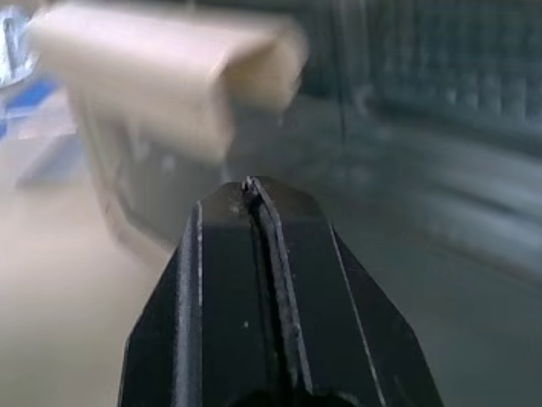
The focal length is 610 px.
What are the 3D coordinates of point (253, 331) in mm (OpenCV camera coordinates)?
(-2, 13, 63)

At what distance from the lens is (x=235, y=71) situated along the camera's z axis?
164 millimetres

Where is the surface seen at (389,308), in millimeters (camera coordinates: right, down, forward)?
(13, 11, 69)

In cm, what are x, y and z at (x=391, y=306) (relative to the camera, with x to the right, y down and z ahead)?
(1.3, 1.1, 6.9)

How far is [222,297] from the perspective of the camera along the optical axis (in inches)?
2.61

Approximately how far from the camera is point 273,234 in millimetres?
75

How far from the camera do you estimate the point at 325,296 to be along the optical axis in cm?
6.7

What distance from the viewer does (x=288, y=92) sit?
16.7 centimetres

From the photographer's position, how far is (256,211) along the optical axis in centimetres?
8.2

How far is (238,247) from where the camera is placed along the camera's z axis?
7.3cm

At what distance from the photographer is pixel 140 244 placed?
35.9 centimetres

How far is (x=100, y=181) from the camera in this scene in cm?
34.5
